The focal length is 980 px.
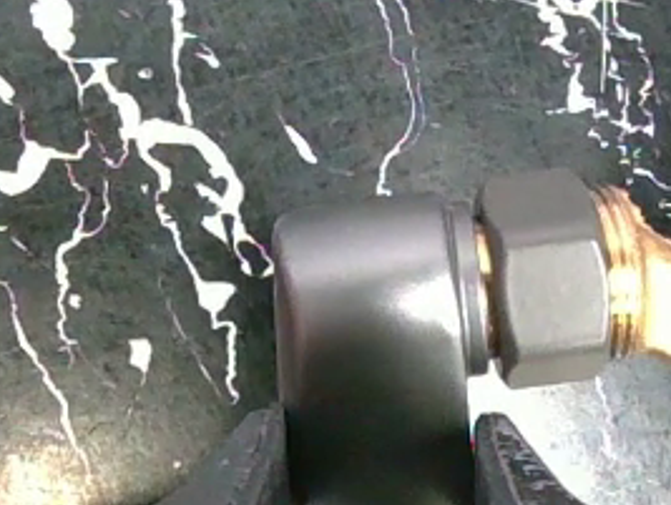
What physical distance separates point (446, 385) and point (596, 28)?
0.448ft

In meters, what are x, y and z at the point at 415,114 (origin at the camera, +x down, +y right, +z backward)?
(-0.032, 0.019, -0.231)

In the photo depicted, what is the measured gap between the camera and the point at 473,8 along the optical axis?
23.3cm

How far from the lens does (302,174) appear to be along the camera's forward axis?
0.23 m

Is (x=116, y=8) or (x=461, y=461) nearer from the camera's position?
(x=461, y=461)

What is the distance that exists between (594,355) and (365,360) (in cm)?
3.0

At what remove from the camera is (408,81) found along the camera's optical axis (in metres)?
0.23

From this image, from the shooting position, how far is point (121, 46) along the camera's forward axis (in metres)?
0.23

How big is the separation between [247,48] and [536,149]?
2.80 inches

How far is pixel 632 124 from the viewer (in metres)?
0.24

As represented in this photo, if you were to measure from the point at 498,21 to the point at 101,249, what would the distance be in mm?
106

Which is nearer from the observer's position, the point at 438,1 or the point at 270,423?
the point at 270,423

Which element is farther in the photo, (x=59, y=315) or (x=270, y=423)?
(x=59, y=315)

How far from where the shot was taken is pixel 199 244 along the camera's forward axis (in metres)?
0.22

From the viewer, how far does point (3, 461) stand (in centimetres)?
21.7

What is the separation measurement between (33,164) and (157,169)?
27mm

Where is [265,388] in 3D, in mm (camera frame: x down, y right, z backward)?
(31, -16, -223)

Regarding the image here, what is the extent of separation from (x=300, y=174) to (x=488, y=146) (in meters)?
0.04

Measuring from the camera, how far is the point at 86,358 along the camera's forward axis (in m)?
0.22

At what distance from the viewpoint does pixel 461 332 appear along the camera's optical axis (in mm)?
128

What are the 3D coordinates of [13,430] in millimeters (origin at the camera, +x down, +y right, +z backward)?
(39, -71, -218)
